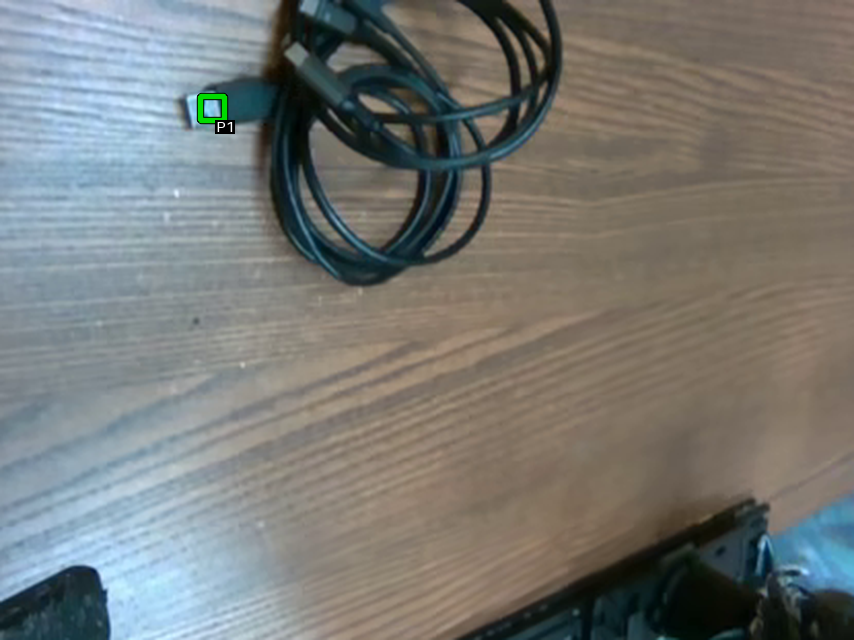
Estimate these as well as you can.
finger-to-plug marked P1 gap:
0.243 m
